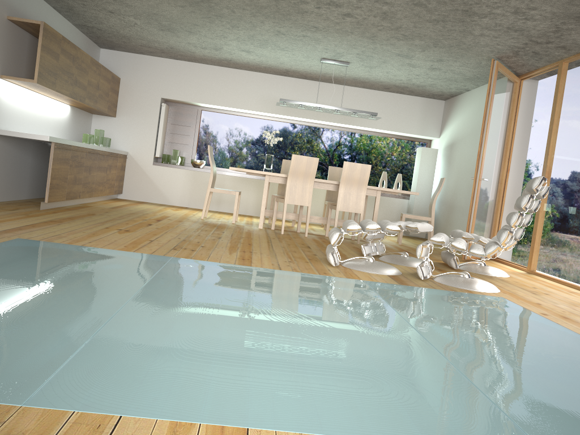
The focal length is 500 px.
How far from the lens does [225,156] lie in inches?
355

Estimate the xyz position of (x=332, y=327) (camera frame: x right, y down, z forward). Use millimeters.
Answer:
(203, 599, 2411)

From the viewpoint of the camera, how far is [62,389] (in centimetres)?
140

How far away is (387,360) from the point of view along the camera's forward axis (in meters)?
2.03

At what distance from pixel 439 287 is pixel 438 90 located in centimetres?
495

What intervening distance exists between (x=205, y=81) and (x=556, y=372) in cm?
739

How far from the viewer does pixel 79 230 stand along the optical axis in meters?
4.35

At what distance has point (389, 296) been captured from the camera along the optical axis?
333 centimetres

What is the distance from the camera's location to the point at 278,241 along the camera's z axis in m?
5.52

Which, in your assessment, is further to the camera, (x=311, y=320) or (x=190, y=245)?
(x=190, y=245)

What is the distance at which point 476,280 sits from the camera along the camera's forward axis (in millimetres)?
4194

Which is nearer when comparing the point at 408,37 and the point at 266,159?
the point at 408,37

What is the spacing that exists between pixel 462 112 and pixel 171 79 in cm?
481

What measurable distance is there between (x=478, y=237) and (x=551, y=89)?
15.7 m

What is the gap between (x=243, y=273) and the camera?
3445mm

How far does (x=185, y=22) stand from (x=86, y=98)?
1859 millimetres

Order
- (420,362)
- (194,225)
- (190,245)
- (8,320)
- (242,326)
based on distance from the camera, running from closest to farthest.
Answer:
(8,320) → (420,362) → (242,326) → (190,245) → (194,225)

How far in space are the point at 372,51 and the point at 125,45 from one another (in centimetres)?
398

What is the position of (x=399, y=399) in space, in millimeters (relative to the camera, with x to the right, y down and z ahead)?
(359, 650, 1655)

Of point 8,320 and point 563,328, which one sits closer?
point 8,320

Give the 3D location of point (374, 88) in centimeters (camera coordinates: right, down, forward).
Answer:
(145, -195, 857)

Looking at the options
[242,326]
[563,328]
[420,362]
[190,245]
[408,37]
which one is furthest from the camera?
[408,37]

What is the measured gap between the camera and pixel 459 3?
4.50 metres
